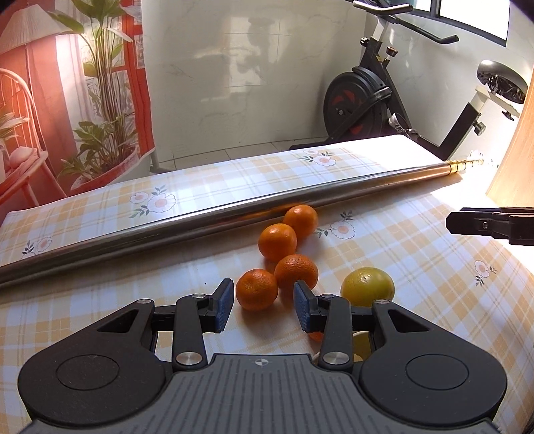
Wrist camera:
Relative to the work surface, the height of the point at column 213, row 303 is 0.10 m.
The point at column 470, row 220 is 0.10 m above the work surface.
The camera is 0.20 m above the work surface.
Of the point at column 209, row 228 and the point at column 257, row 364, the point at column 209, row 228 is lower.
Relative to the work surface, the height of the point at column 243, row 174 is 0.00 m.
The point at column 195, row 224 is 0.02 m above the work surface.
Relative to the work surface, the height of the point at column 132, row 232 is 0.03 m.
